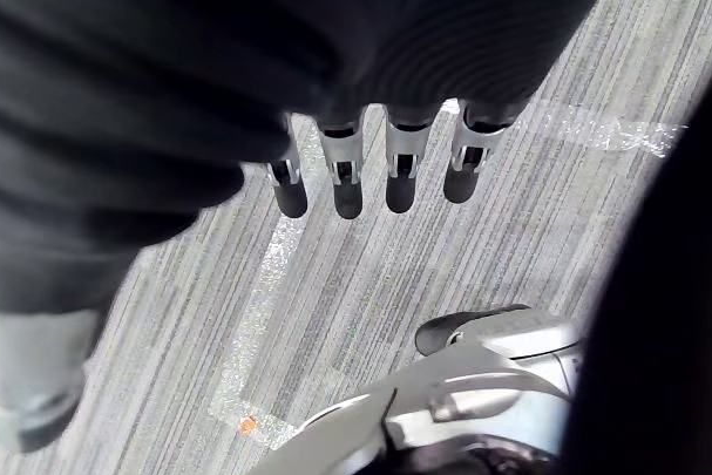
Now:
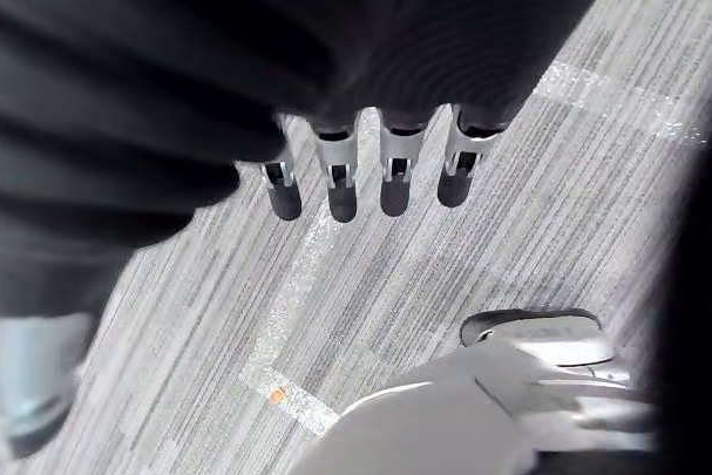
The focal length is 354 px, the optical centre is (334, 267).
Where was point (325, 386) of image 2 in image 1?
[293, 409]
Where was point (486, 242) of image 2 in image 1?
[428, 252]
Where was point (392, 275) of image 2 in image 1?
[346, 292]
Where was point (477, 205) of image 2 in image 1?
[416, 219]
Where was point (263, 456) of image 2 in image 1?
out of view
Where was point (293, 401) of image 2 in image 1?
[264, 429]
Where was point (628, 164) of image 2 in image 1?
[543, 169]
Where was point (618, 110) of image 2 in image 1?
[529, 121]
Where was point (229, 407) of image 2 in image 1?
[201, 443]
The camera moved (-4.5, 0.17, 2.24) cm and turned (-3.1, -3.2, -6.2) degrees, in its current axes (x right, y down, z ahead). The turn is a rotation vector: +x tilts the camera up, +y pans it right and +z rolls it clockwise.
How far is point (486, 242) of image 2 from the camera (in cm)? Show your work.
In image 1: (428, 252)
Lens distortion: small
Corrected for the turn = (428, 252) rotated by (3.1, 3.2, 6.2) degrees = (452, 244)
Shift in x = 452 - 486 = -34 px
Pixels from centre = 452 - 334 = 118 px
Depth = (focal length * move right - pixels from centre * move ahead) / shift = (354 * (-4.5) - 118 * 2.24) / (-34) = (-1593 - 264.32) / (-34) = -1857.32 / (-34) = 54.6 cm
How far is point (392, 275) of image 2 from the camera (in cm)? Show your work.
In image 1: (346, 292)
Lens distortion: small
Corrected for the turn = (346, 292) rotated by (3.1, 3.2, 6.2) degrees = (364, 275)
Shift in x = 364 - 392 = -28 px
Pixels from centre = 364 - 334 = 30 px
Depth = (focal length * move right - pixels from centre * move ahead) / shift = (354 * (-4.5) - 30 * 2.24) / (-28) = (-1593 - 67.2) / (-28) = -1660.2 / (-28) = 59.3 cm
